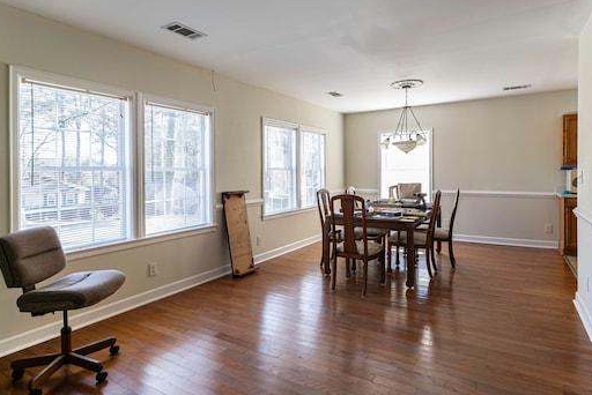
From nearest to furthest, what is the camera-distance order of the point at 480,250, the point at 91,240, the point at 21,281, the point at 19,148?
the point at 21,281, the point at 19,148, the point at 91,240, the point at 480,250

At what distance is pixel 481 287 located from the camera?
400cm

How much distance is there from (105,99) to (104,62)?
0.33 metres

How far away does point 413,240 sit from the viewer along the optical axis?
3942 millimetres

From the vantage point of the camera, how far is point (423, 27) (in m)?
3.00

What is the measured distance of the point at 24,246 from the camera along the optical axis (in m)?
2.18

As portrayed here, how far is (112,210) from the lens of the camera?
3.29 meters

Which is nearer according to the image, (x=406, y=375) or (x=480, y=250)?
(x=406, y=375)

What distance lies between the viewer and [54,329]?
281 centimetres

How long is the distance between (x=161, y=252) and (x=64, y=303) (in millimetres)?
1592

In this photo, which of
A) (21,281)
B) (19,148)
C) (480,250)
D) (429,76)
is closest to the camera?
(21,281)

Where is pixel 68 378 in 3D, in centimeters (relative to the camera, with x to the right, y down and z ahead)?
(-146, 115, 226)

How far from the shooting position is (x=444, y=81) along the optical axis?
483 cm

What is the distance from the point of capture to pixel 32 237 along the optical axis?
7.47 feet

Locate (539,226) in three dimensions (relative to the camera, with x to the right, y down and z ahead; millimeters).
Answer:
(3965, 466, 5893)

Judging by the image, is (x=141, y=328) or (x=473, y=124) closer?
(x=141, y=328)

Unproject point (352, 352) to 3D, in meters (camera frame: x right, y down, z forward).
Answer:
(0.40, 1.10, 2.58)

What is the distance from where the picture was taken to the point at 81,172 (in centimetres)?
300

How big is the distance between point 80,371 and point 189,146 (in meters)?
2.46

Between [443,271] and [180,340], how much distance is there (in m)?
3.31

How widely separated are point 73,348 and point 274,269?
2548 mm

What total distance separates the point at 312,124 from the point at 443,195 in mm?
2769

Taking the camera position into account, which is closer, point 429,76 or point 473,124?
point 429,76
